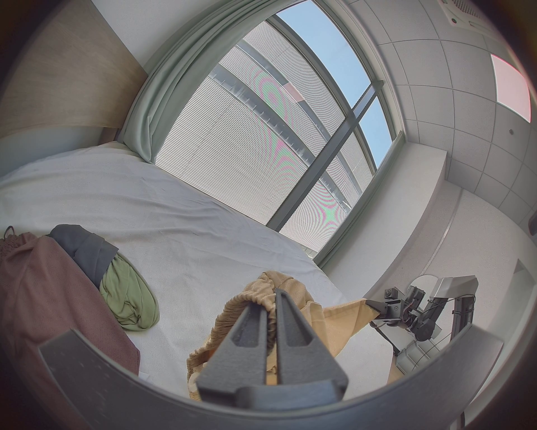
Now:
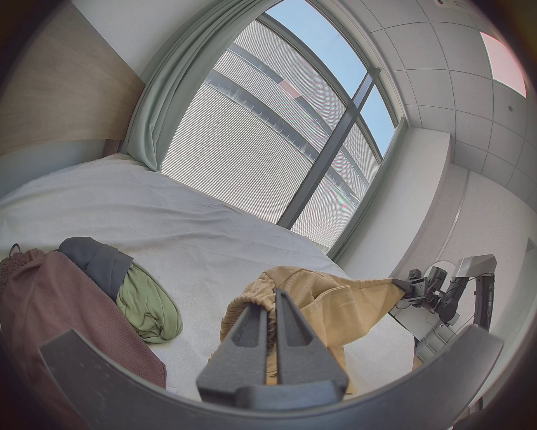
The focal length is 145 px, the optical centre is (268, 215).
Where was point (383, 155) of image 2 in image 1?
[378, 166]
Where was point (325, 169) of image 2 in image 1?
[320, 174]
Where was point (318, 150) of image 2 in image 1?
[315, 155]
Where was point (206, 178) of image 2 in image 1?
[200, 173]
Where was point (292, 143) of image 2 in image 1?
[290, 146]
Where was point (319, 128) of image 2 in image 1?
[318, 133]
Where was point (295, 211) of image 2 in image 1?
[286, 213]
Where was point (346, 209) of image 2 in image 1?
[337, 216]
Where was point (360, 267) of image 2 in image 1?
[345, 275]
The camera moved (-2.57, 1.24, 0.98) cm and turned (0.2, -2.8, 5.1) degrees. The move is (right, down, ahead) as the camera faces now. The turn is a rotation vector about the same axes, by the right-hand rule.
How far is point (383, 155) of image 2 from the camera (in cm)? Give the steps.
In image 1: (378, 166)
Lens distortion: too large to triangulate
Estimated depth ≈ 180.2 cm
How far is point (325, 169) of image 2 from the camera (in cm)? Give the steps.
In image 1: (320, 174)
Lens distortion: small
Corrected for the turn = (320, 174) rotated by (-0.2, 2.8, -5.1) degrees = (324, 169)
Parallax in x = 324 - 325 = -1 px, too small to triangulate
Estimated depth ≈ 143.8 cm
